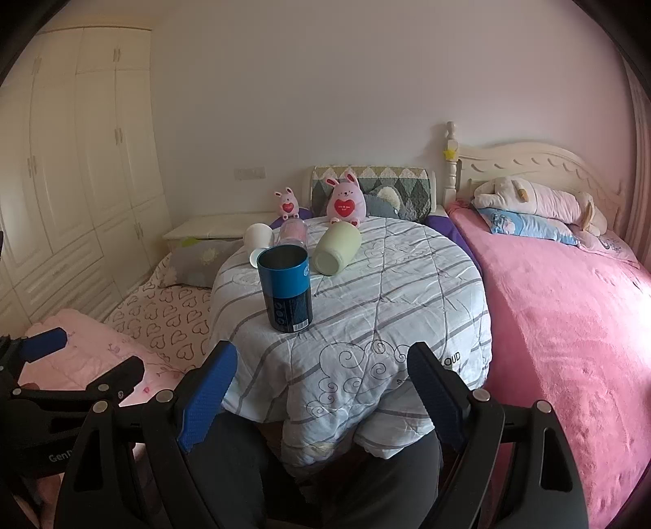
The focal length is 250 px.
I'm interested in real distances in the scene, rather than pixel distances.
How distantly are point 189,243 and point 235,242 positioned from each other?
0.353m

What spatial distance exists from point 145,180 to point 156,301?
1195 millimetres

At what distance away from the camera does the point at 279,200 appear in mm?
1211

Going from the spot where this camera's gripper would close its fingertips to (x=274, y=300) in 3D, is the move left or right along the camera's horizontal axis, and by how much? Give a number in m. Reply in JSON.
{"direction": "left", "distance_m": 0.060}

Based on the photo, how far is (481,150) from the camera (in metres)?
1.086

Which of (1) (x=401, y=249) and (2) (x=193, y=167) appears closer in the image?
(1) (x=401, y=249)

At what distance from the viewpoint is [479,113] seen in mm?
997

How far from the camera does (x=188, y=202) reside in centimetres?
186.1

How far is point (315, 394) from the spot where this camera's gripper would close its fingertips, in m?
0.229

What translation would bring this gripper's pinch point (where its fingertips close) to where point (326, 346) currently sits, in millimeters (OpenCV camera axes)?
(6, 52, 193)

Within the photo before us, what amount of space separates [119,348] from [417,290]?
0.898 metres

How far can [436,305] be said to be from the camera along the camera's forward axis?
363 millimetres

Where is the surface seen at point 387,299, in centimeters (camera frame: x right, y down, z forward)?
(10.6, 3.2, 38.7)

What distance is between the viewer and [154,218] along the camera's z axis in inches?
70.94

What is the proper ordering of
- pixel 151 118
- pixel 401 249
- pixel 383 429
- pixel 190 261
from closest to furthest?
pixel 383 429 → pixel 401 249 → pixel 190 261 → pixel 151 118

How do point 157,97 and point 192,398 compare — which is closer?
point 192,398

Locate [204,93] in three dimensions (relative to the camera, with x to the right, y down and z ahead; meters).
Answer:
(-0.857, -1.374, 1.331)

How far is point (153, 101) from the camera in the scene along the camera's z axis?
1.400 metres

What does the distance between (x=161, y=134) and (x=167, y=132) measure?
3.22 inches

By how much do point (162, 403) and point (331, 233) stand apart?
0.444 metres

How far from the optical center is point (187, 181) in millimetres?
1757

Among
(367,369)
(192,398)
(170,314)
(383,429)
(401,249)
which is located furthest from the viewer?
(170,314)

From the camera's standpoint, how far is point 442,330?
0.322 m

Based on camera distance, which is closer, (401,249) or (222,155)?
(401,249)

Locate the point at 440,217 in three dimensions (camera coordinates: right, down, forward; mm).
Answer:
(600, -311, 1140)

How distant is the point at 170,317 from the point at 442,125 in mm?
1785

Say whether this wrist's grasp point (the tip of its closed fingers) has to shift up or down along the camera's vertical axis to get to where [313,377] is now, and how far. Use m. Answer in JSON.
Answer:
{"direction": "down", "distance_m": 0.095}
